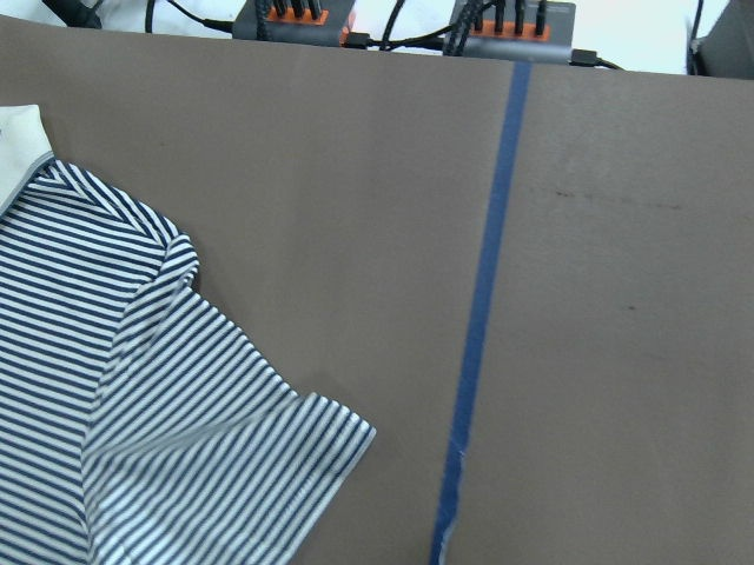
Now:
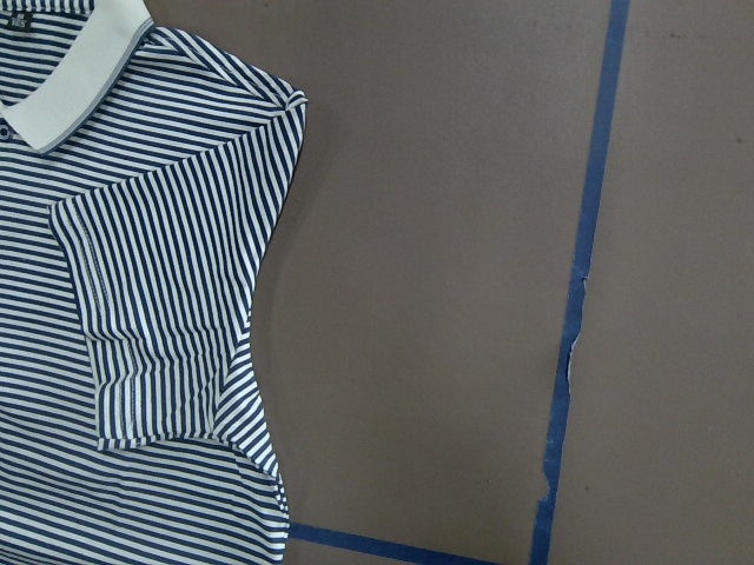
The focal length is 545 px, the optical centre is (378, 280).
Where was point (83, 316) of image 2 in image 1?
out of view
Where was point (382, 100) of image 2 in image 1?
[263, 244]
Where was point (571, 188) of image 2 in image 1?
[450, 349]
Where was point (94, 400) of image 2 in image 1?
out of view
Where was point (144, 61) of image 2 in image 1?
[36, 193]
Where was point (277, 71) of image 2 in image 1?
[164, 209]
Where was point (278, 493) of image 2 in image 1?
out of view
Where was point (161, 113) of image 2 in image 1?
[46, 244]
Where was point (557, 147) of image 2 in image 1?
[437, 303]
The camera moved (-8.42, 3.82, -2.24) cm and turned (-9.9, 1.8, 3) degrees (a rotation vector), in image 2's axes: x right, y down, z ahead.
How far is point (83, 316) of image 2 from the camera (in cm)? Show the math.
In image 1: out of view, so can't triangulate
Depth by eye: about 34.6 cm
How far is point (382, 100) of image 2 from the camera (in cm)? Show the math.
In image 1: (263, 244)
Lens distortion: small
With the camera's turn undone = (263, 244) rotated by (9.9, -1.8, -3) degrees = (237, 154)
Parallax in x = 237 - 382 = -145 px
Pixels from centre = 237 - 378 = -141 px
Depth = (focal length * move right - pixels from centre * move ahead) / parallax = (545 * (-8.42) - (-141) * (-2.24)) / (-145) = (-4588.9 - 315.84) / (-145) = -4904.74 / (-145) = 33.8 cm
